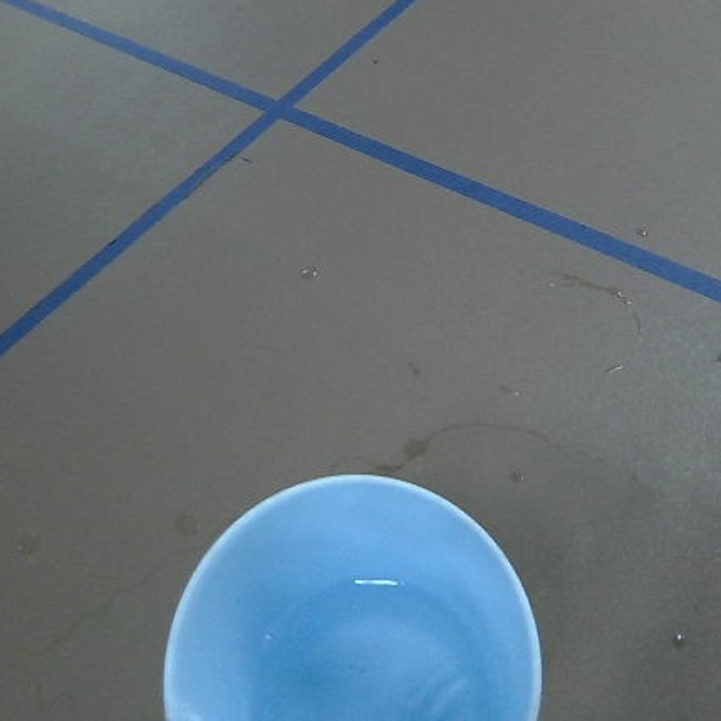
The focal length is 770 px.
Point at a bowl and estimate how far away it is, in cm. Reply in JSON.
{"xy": [356, 596], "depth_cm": 21.6}
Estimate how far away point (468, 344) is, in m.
0.298
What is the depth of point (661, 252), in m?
0.313
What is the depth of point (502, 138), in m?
0.366
